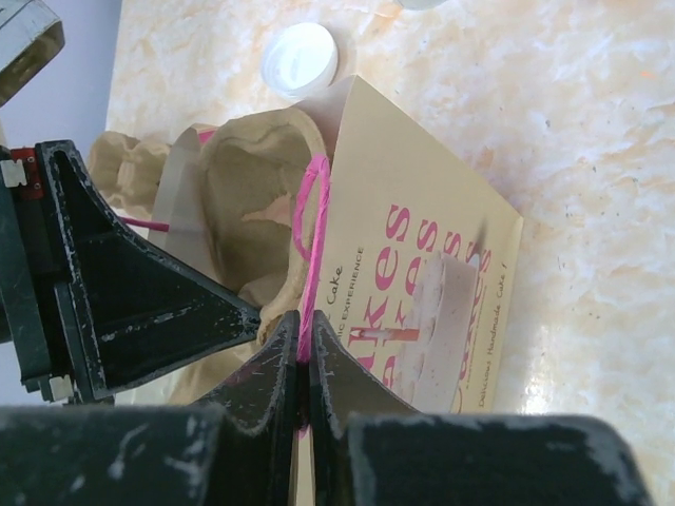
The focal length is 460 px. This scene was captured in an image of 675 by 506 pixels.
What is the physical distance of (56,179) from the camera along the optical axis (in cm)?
15.7

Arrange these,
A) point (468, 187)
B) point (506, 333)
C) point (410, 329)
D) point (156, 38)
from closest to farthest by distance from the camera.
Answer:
1. point (410, 329)
2. point (468, 187)
3. point (506, 333)
4. point (156, 38)

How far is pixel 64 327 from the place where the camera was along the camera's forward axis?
16.3 centimetres

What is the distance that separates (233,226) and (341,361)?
0.17 m

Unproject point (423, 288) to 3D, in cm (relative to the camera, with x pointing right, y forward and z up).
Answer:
(4.4, 23.8, -1.8)

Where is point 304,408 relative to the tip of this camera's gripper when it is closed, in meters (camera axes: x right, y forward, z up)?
(0.002, -0.039, -0.016)

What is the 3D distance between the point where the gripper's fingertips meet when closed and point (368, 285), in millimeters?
52

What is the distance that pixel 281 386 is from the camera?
0.282 feet

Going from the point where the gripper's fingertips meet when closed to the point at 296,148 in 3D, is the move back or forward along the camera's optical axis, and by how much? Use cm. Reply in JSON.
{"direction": "forward", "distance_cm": 4.9}

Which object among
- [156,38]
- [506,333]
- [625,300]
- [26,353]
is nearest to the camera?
[26,353]

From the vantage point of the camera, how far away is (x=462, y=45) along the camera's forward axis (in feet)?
1.48

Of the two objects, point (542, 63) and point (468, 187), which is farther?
point (542, 63)

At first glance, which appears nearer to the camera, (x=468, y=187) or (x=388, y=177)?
(x=388, y=177)

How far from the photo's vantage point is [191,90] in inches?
26.73

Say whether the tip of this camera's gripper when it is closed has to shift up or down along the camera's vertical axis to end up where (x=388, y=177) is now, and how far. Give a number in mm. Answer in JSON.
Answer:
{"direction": "up", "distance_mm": 55}

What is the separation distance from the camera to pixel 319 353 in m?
0.10

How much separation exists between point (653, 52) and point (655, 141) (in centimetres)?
7.3

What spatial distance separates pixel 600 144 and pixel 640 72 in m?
0.06

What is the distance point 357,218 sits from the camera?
0.18 m

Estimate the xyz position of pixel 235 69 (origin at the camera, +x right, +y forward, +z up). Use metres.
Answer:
(-0.143, 0.631, 0.257)

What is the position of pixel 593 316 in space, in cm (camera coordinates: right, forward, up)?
(19.9, 36.2, -5.0)

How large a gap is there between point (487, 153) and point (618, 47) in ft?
0.42

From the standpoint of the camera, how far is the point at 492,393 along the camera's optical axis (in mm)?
377

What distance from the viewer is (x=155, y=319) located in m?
0.19

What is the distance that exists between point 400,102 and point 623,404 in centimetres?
33.6

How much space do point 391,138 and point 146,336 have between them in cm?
13.6

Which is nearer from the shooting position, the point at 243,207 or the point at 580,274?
the point at 243,207
